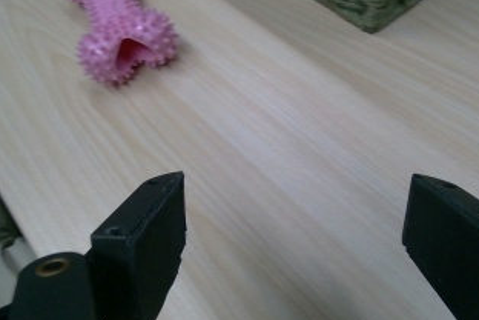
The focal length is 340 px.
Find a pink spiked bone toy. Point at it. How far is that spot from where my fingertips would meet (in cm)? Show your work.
Where the fingertips would meet: at (288, 187), depth ≈ 11.2 cm
Pink spiked bone toy: at (129, 40), depth ≈ 20.1 cm
Forward = object depth - fingertip depth = 20.1 - 11.2 = 8.9 cm
Right of the fingertips ≈ -8.9 cm
Down from the fingertips ≈ -8.3 cm
Total distance = sqrt(forward^2 + right^2 + down^2) = sqrt(8.9^2 + (-8.9)^2 + (-8.3)^2) = 15.1 cm
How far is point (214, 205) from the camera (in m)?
0.165
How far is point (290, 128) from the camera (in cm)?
18.2
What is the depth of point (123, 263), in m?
0.064
